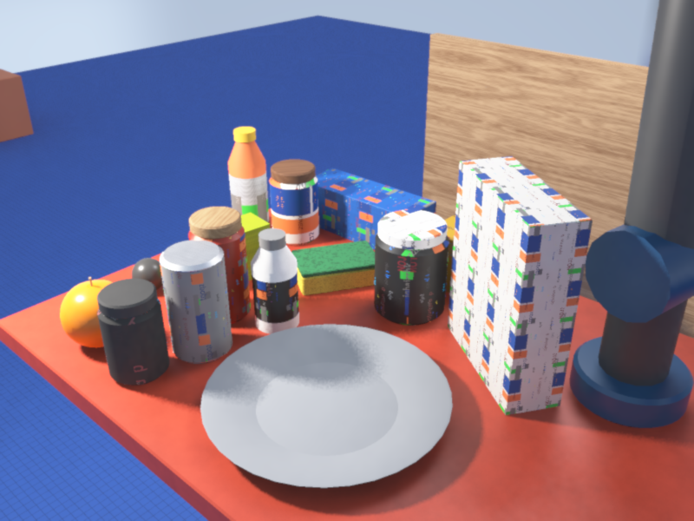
how far away is the spot at (454, 103) from the bottle at pixel (275, 283)
A) 20.5 centimetres B) 37.6 centimetres C) 68.7 centimetres D) 125.7 centimetres
-> C
Determine the distance from the can at pixel (197, 300) to the box at pixel (515, 280).
A) 68.8 centimetres B) 32.1 centimetres C) 147.2 centimetres D) 315.1 centimetres
-> B
Next: the box at pixel (515, 280) or the jar at pixel (295, 201), which is closer to the camera?
A) the box B) the jar
-> A
Let me know the depth of the spot at (516, 50).
A) 12.0 centimetres B) 121.4 centimetres C) 56.2 centimetres D) 26.0 centimetres
-> B
Quick one: the bottle at pixel (275, 283) nearer the lens than the spot at (183, 229)?
A) No B) Yes
-> B
Let me know whether the can at pixel (197, 300) is farther from the camera than 140 centimetres.
A) No B) Yes
-> A
Quick one: depth of the spot at (71, 93)?
A) 294.6 centimetres B) 450.2 centimetres C) 192.7 centimetres
-> B
Is the spot at (688, 40) set back farther from the camera than the spot at (526, 145)?
A) Yes B) No
-> B
